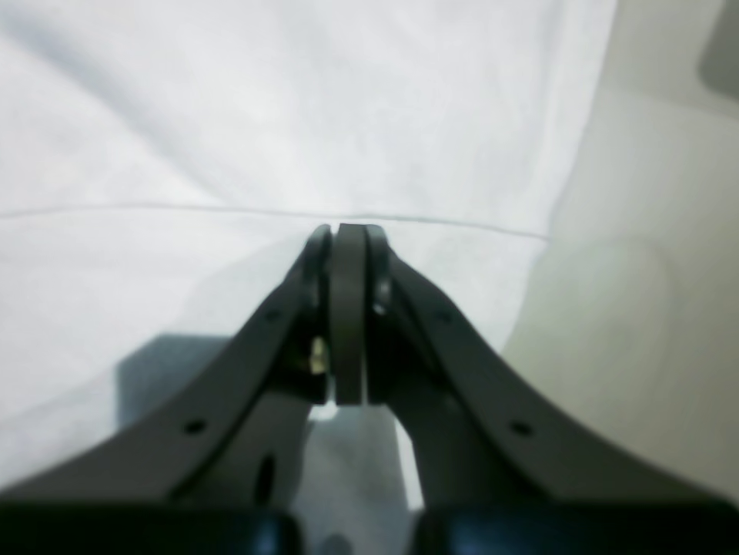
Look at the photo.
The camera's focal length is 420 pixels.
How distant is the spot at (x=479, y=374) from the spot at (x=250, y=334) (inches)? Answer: 1.7 in.
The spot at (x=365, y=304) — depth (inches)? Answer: 3.8 in.
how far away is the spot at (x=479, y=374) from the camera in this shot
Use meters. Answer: 0.069 m.
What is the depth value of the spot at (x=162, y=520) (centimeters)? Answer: 3.7 cm.
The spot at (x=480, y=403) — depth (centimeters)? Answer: 6.2 cm.
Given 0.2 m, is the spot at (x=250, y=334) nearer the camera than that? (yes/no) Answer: Yes.
